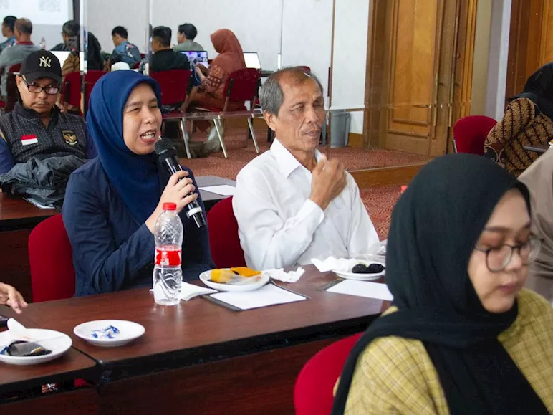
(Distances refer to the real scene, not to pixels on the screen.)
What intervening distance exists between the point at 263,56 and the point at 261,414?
6314 millimetres

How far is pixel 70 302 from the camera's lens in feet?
7.95

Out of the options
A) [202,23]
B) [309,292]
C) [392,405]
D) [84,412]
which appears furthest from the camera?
[202,23]

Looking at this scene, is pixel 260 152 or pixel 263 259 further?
pixel 260 152

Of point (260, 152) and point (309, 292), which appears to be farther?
point (260, 152)

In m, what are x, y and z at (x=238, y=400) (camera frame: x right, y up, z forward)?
(-0.10, -0.52, 2.31)

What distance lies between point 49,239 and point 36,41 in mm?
4781

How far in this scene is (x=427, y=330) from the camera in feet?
5.23

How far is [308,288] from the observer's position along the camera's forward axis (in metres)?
2.70

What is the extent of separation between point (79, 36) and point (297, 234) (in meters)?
4.85

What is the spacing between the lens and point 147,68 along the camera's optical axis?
7518 mm

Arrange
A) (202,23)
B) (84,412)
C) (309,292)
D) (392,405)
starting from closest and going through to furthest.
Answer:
(392,405), (84,412), (309,292), (202,23)

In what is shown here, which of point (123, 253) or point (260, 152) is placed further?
point (260, 152)

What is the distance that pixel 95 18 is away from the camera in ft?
23.5

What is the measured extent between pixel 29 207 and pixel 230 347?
1.85 metres

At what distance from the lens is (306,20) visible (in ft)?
26.9

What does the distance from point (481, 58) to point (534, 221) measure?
24.4ft

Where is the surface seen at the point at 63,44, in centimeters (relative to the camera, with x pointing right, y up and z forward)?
(-185, 142, 726)

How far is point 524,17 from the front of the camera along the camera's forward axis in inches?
390

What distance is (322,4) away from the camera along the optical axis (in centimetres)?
822

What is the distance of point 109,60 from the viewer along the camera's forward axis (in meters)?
7.30

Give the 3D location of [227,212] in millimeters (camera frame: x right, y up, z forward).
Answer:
(-194, -20, 3337)

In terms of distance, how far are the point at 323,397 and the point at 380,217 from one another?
5.32 m
